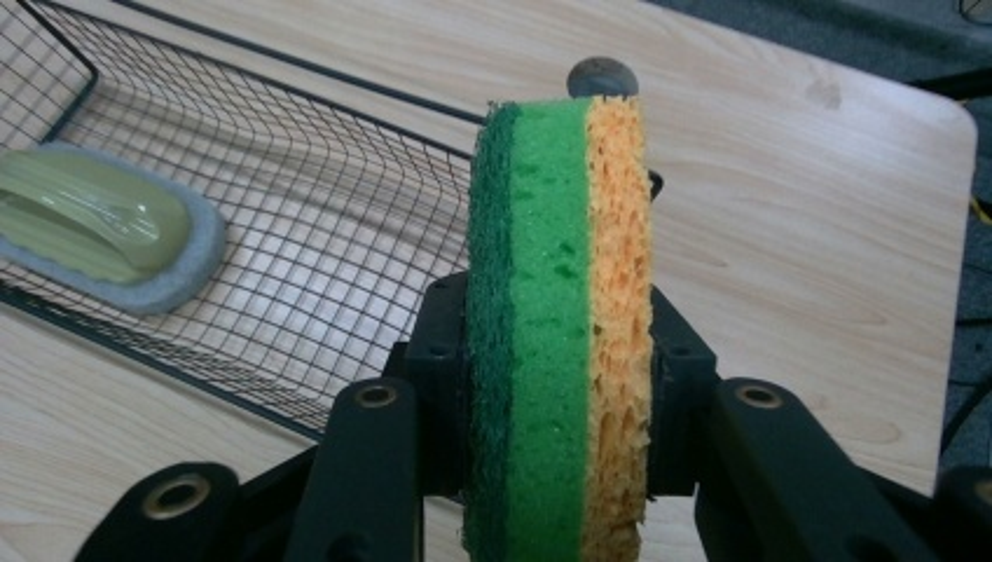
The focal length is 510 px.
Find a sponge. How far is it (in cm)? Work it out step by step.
Location: (560, 228)
Opposite edges: (469, 329), (646, 329)
Span in the image = 646 - 469 = 177 px
Actual span ~ 2.7 cm
Distance = focal length * actual span / span in the image = 510 * 2.7 / 177 = 7.8 cm
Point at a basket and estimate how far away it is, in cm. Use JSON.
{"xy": [335, 190], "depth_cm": 32.3}
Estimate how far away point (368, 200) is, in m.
0.321
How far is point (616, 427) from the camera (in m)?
0.068
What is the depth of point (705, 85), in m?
0.354
